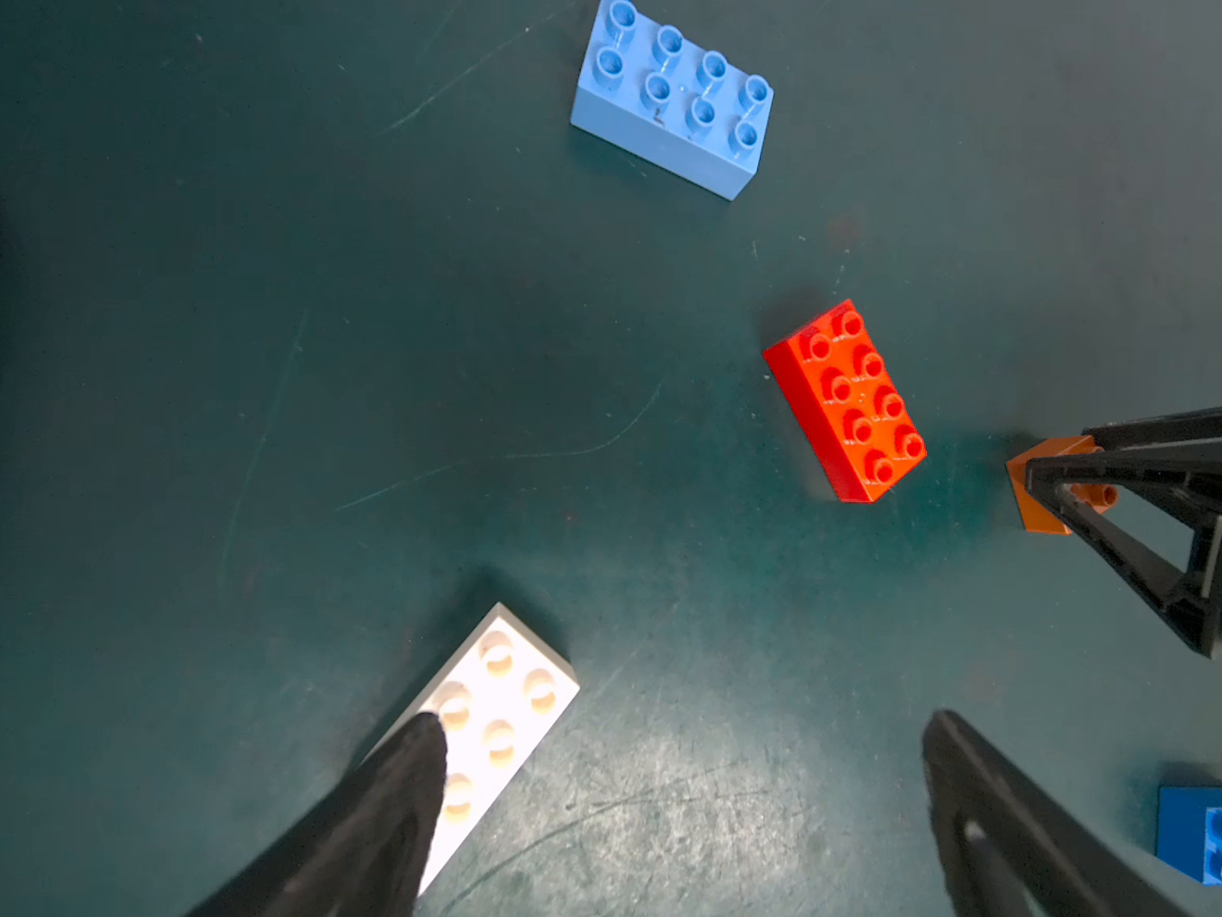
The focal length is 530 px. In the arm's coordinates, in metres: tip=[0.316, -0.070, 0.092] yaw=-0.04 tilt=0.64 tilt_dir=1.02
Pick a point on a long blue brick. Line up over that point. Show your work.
Long blue brick: at (667, 102)
Spot straight below the gripper: (599, 645)
Error right in the picture ≈ 0.016 m
Error up in the picture ≈ 0.162 m
Picture right, in the arm's axes = (cos(yaw), sin(yaw)) = (cos(-0.04), sin(-0.04)) = (0.999, -0.040)
Picture up, in the arm's axes = (-sin(yaw), cos(yaw)) = (0.040, 0.999)
Move = error right × picture right + error up × picture up = 0.016 × (0.999, -0.040) + 0.162 × (0.040, 0.999) = (0.022, 0.161) m
Target = tip + move = (0.316, -0.070) + (0.022, 0.161) = (0.338, 0.091) m
Distance to move = √(0.022² + 0.161²) = 0.162 m
Already lined up (within 0.02 m)? 0.162 ≥ 0.02, so no
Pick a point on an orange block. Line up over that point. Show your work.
Orange block: at (1099, 496)
Spot straight below the gripper: (599, 645)
Error right in the picture ≈ 0.198 m
Error up in the picture ≈ 0.045 m
Picture right, in the arm's axes = (cos(yaw), sin(yaw)) = (cos(-0.04), sin(-0.04)) = (0.999, -0.040)
Picture up, in the arm's axes = (-sin(yaw), cos(yaw)) = (0.040, 0.999)
Move = error right × picture right + error up × picture up = 0.198 × (0.999, -0.040) + 0.045 × (0.040, 0.999) = (0.200, 0.037) m
Target = tip + move = (0.316, -0.070) + (0.200, 0.037) = (0.516, -0.033) m
Distance to move = √(0.200² + 0.037²) = 0.203 m
Already lined up (within 0.02 m)? 0.203 ≥ 0.02, so no
